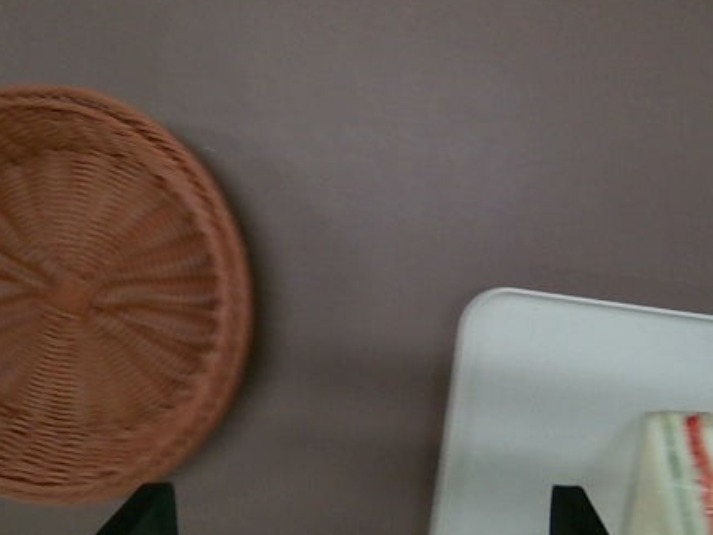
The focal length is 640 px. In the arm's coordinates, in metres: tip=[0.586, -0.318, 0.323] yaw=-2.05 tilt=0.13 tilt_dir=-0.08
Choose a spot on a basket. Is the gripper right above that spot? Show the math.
Basket: pixel (51, 289)
Spot straight below the gripper: (419, 339)
Offset right in the picture ~ -0.280 m
Offset up in the picture ~ 0.039 m
Picture right, in the arm's axes = (cos(yaw), sin(yaw)) = (cos(-2.05), sin(-2.05)) = (-0.461, -0.887)
Picture up, in the arm's axes = (-sin(yaw), cos(yaw)) = (0.887, -0.461)
Move = offset right * picture right + offset up * picture up = -0.280 * (-0.461, -0.887) + 0.039 * (0.887, -0.461) = (0.164, 0.230) m
Target = tip + move = (0.586, -0.318) + (0.164, 0.230) = (0.750, -0.088) m
Length of the move = sqrt(0.164**2 + 0.230**2) = 0.282 m
Lined up (within 0.02 m)? 0.282 >= 0.02, so no
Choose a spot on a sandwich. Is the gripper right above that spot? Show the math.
Sandwich: pixel (689, 502)
Spot straight below the gripper: (419, 339)
Offset right in the picture ~ 0.186 m
Offset up in the picture ~ -0.108 m
Picture right, in the arm's axes = (cos(yaw), sin(yaw)) = (cos(-2.05), sin(-2.05)) = (-0.461, -0.887)
Picture up, in the arm's axes = (-sin(yaw), cos(yaw)) = (0.887, -0.461)
Move = offset right * picture right + offset up * picture up = 0.186 * (-0.461, -0.887) + (-0.108) * (0.887, -0.461) = (-0.182, -0.115) m
Target = tip + move = (0.586, -0.318) + (-0.182, -0.115) = (0.404, -0.433) m
Length of the move = sqrt((-0.182)**2 + (-0.115)**2) = 0.215 m
Lined up (within 0.02 m)? 0.215 >= 0.02, so no
